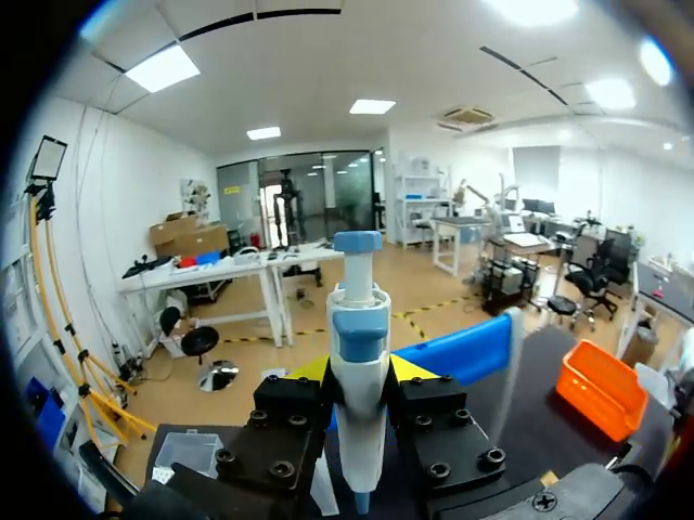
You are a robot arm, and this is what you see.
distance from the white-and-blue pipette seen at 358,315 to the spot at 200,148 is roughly 541.5 cm
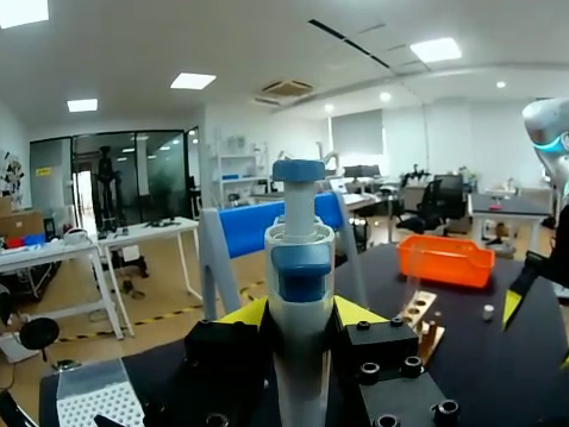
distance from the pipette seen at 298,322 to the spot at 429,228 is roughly 263.8 cm
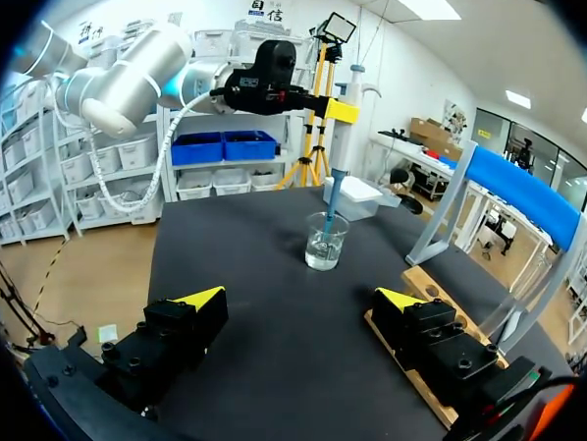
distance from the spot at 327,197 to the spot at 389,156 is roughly 273.4 cm
